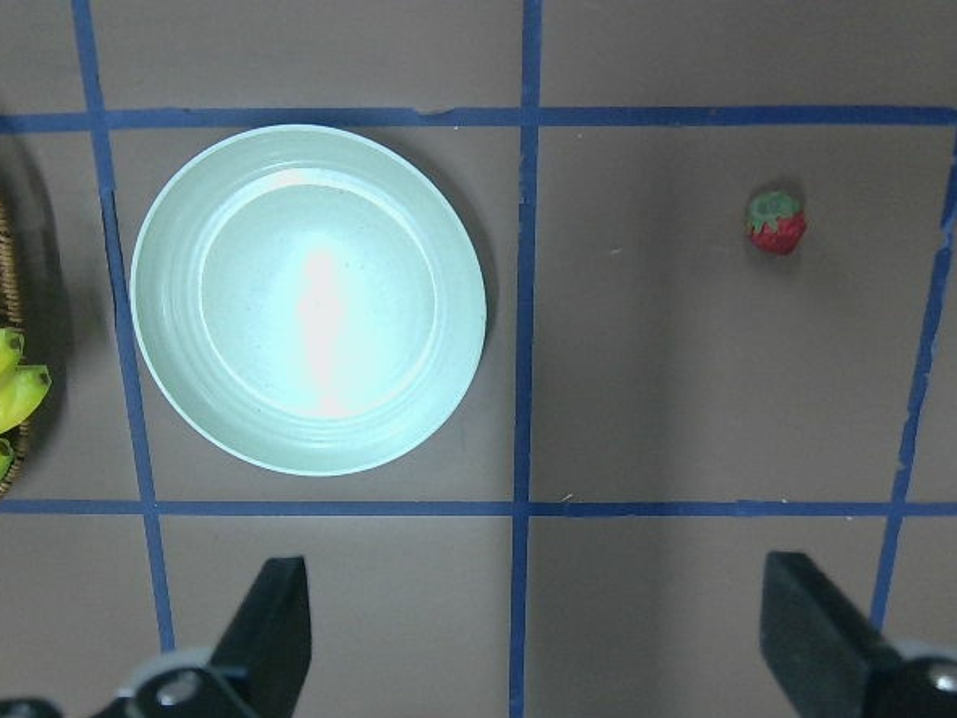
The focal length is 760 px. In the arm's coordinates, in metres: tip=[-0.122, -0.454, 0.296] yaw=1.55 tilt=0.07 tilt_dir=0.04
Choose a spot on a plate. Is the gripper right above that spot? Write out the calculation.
Plate: pixel (307, 291)
Where the gripper would land: (508, 312)
Error right in the image ≈ -0.116 m
Error up in the image ≈ 0.015 m
Image right, in the arm's axes = (cos(yaw), sin(yaw)) = (cos(1.55), sin(1.55)) = (0.021, 1.000)
Image up, in the arm's axes = (-sin(yaw), cos(yaw)) = (-1.000, 0.021)
Move = error right · image right + error up · image up = -0.116 · (0.021, 1.000) + 0.015 · (-1.000, 0.021) = (-0.017, -0.116) m
Goal = tip + move = (-0.122, -0.454) + (-0.017, -0.116) = (-0.139, -0.570) m
Length of the move = √((-0.017)² + (-0.116)²) = 0.117 m
Lined up (within 0.02 m)? 0.117 ≥ 0.02, so no
